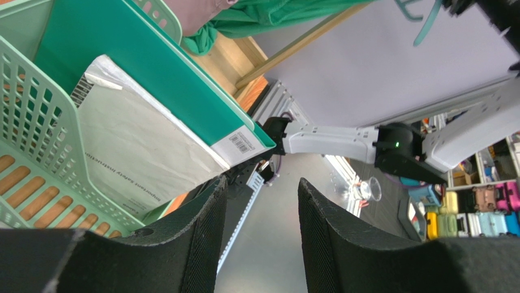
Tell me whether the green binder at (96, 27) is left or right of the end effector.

left

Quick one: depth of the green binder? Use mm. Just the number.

248

